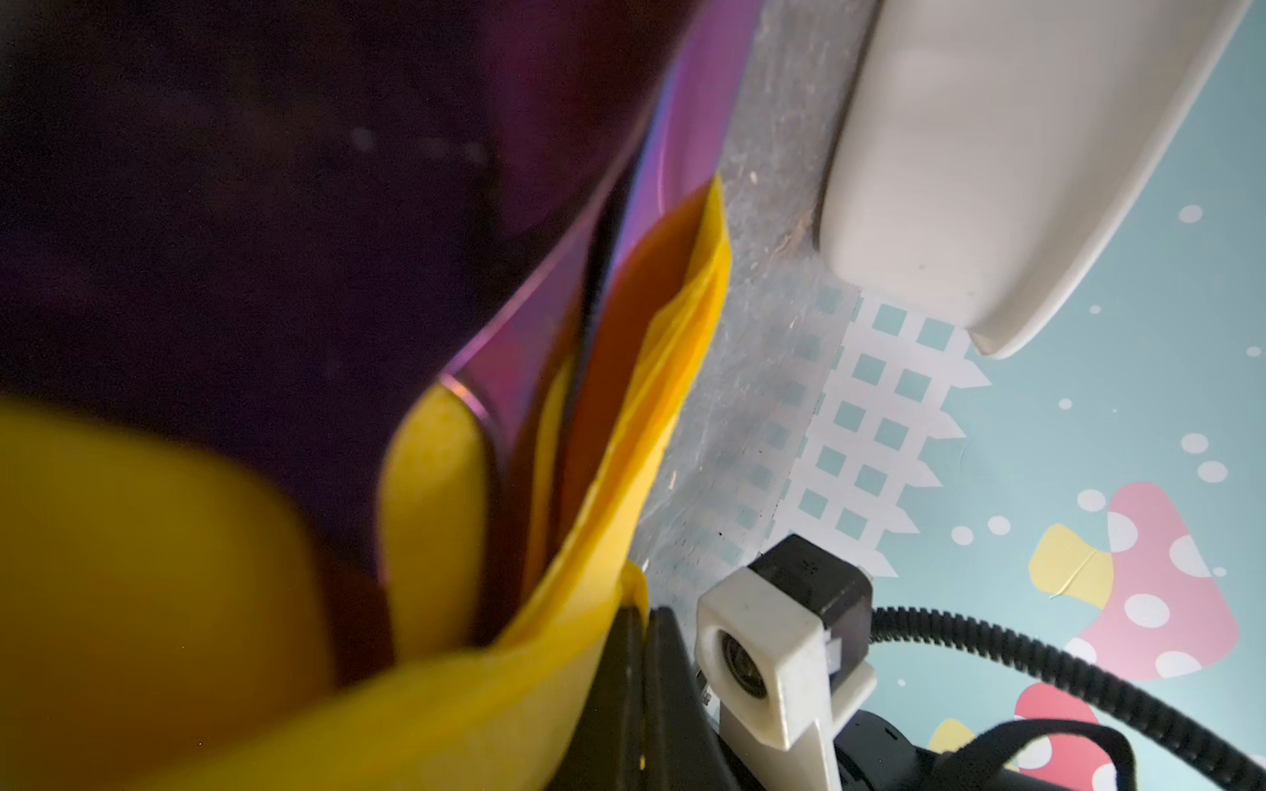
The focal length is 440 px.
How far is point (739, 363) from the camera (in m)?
0.130
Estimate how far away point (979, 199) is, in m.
0.111
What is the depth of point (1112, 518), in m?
0.453
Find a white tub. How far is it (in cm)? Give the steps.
Location: (993, 172)
Edge pixels: (869, 44), (1141, 190)
Apparent span = √((1141 − 869)² + (190 − 44)²) = 309 px
Actual span ≈ 6.9 cm
Distance = focal length × actual span / apparent span = 440 × 6.9 / 309 = 9.8 cm
